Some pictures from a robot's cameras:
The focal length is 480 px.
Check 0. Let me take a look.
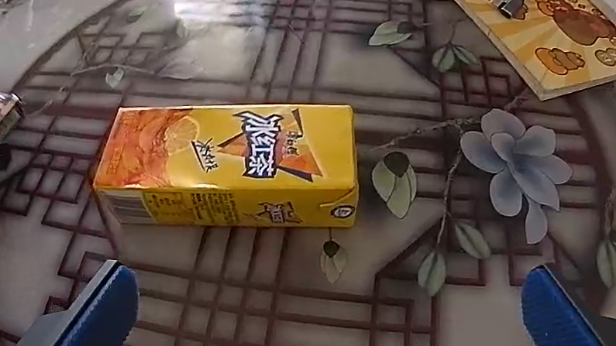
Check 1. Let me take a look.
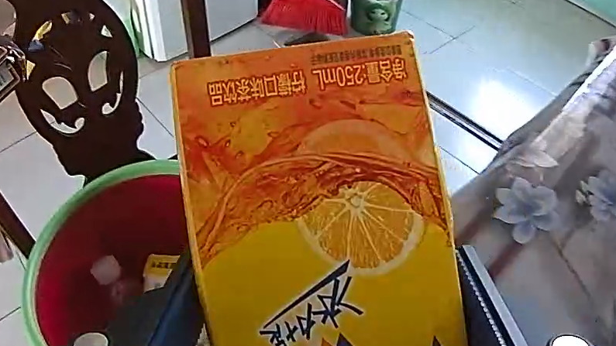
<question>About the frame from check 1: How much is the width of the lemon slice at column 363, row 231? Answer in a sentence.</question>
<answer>Measured across, the lemon slice at column 363, row 231 comes to 0.020 m.</answer>
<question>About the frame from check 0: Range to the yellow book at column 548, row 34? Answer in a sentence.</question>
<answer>The camera depth at the yellow book at column 548, row 34 is 0.349 m.</answer>
